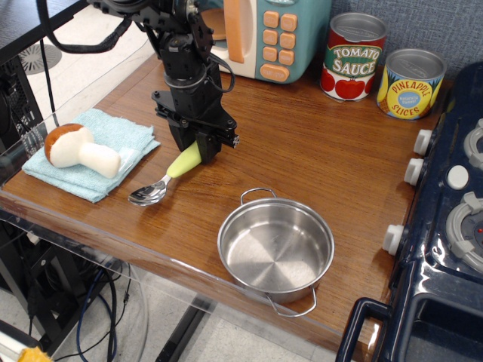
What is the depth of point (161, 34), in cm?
40.7
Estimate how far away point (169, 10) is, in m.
0.333
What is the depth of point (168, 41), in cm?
39.5
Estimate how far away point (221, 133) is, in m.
0.456
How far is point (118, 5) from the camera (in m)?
0.295
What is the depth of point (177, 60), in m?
0.398
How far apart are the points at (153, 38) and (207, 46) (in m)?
0.047
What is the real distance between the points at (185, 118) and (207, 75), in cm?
4.8
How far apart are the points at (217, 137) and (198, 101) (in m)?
0.044
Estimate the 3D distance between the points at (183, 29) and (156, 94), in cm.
12.4
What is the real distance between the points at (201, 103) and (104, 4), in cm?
14.9
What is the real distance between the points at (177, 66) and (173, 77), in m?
0.014
